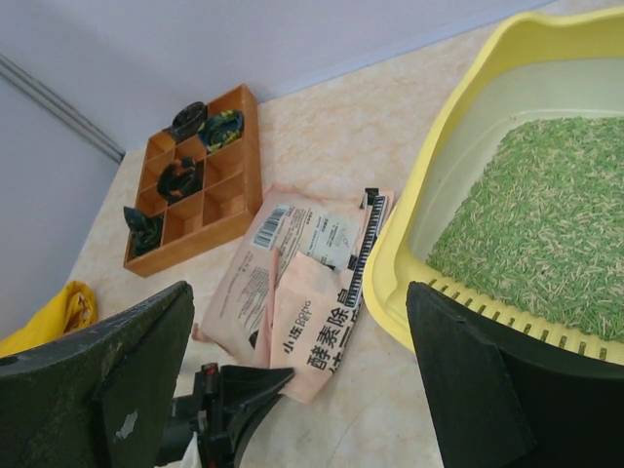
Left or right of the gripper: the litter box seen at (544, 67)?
right
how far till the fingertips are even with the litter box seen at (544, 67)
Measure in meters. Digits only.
0.325
